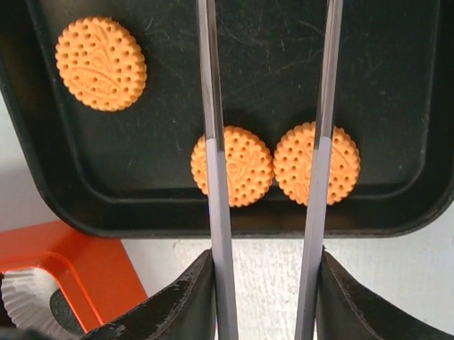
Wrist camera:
Question: When the gripper slides sideways to push the orange cookie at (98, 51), which side of the gripper trails, right or left, from the camera's view?
Answer: right

Question: After a horizontal flip of this frame, like a selfie preview, where would the orange cookie appear: right or left?
Answer: right

Question: To approach the tray at (105, 158), should a gripper at the image's centre head left or right in the picture?
Answer: left

